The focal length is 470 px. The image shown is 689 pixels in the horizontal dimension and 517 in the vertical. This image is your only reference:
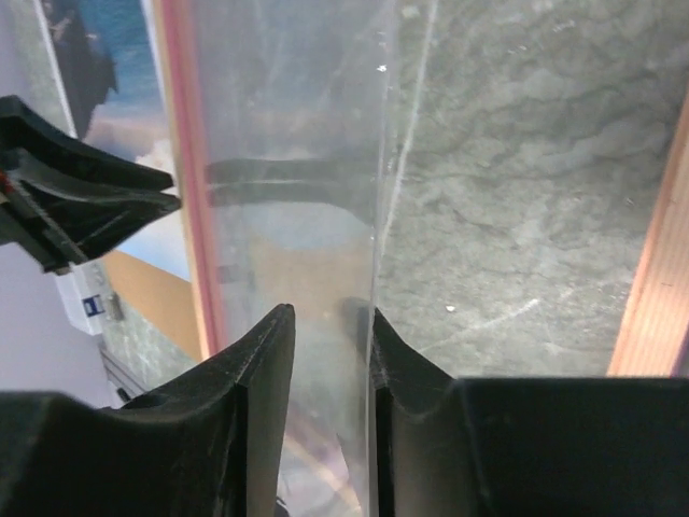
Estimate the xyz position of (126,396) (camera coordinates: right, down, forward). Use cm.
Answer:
(-36.2, 22.9, 77.1)

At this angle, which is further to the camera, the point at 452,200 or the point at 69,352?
the point at 69,352

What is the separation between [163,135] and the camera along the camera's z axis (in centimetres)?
39.9

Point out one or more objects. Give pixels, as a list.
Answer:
- clear pane [299,129]

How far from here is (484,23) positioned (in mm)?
178

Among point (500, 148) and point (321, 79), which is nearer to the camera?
point (500, 148)

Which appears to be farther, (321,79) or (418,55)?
(321,79)

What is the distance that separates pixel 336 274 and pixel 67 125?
1.649 ft

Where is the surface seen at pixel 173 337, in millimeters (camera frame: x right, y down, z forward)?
(-193, 89, 526)

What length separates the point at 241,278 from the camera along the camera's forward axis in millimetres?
377

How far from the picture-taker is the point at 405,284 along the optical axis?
24.8 centimetres

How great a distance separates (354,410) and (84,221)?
0.227 meters

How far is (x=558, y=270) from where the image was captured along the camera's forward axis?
186mm

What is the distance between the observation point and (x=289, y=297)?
13.12 inches

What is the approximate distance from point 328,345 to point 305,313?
2.8cm

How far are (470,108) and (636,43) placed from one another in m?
0.062

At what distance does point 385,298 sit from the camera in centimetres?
26.3

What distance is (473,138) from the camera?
0.643 ft
